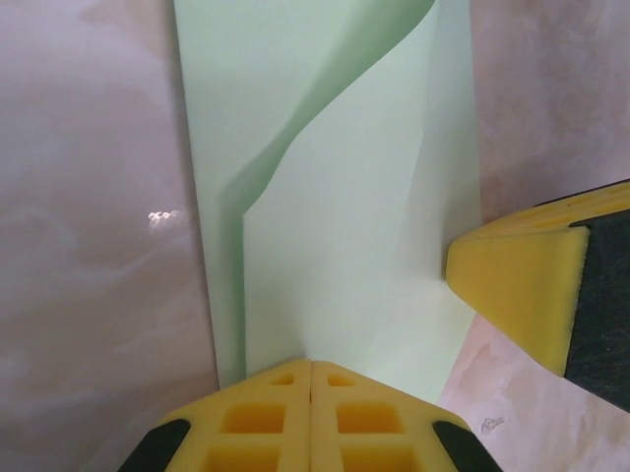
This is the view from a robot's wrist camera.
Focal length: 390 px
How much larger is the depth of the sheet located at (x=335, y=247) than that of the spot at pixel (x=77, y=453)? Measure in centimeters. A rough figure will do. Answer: 3 cm
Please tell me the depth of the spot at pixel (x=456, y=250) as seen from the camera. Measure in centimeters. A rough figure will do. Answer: 11 cm
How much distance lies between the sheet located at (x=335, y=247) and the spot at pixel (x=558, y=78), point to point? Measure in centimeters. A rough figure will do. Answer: 12 cm
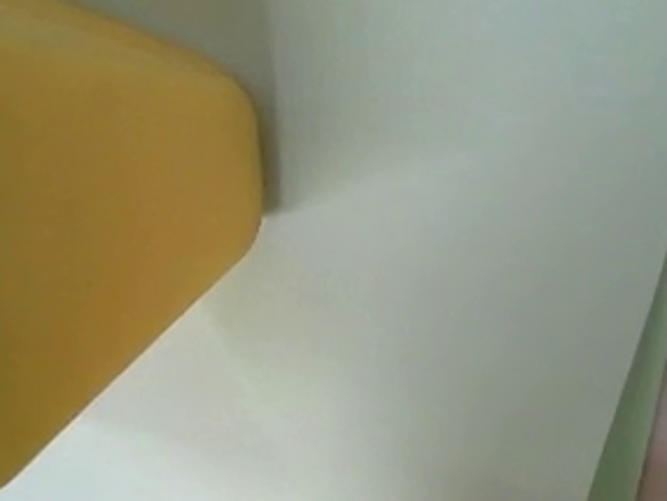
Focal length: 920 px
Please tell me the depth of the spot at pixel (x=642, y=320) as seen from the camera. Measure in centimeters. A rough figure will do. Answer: 7 cm
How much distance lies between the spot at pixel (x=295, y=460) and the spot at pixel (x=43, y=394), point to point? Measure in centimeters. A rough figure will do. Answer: 4 cm
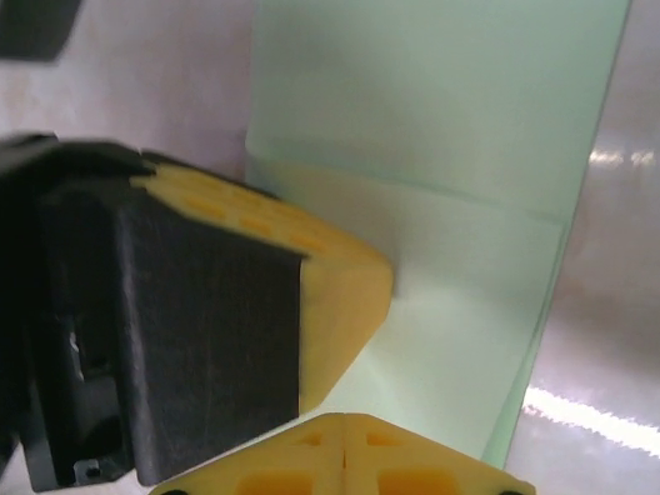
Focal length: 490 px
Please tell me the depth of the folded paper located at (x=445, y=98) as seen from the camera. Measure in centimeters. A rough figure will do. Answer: 11 cm
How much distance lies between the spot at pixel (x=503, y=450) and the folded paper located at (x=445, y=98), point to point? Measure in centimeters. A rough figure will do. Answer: 9 cm
